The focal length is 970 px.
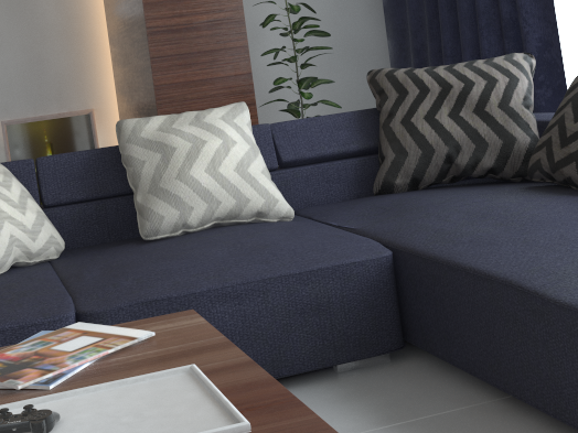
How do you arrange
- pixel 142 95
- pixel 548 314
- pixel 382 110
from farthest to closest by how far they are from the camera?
pixel 142 95
pixel 382 110
pixel 548 314

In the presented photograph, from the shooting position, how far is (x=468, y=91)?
334 cm

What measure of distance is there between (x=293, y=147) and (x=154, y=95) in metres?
1.02

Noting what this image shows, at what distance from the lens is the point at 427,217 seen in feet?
9.08

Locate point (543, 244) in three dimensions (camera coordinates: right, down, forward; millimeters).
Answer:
(580, 59, 2308)

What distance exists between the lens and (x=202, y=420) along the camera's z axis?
1360 millimetres

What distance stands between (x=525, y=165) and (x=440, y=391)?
45.0 inches

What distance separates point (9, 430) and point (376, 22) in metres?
4.59

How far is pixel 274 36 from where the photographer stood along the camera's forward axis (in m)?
5.44

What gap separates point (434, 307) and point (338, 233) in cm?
47

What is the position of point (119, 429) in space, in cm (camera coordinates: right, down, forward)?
(-23, 29, 136)

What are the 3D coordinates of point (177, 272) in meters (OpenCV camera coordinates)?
(-0.29, 0.14, 2.53)

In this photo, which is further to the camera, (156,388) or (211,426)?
(156,388)

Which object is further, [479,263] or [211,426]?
[479,263]

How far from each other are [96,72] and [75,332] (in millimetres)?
3581

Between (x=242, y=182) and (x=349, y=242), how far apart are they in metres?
0.52

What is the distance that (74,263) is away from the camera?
2.87 meters

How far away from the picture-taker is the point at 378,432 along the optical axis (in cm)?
218

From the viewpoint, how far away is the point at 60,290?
8.34 ft

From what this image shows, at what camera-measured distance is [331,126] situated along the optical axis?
3.50m

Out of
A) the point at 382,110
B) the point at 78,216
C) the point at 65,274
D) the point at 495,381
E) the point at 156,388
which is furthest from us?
the point at 382,110

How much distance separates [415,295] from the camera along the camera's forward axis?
101 inches

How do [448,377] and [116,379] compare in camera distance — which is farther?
[448,377]
